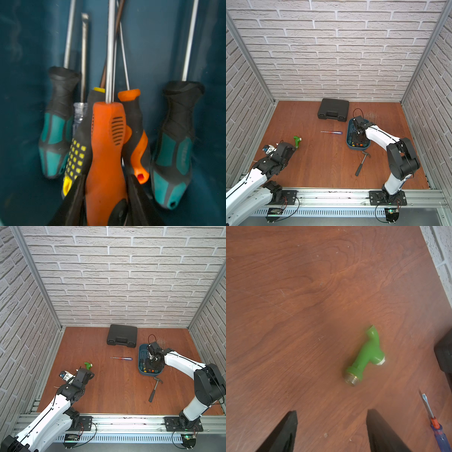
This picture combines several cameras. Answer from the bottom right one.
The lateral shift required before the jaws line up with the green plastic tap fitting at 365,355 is 5 centimeters to the right.
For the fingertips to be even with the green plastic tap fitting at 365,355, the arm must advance 11 centimeters.
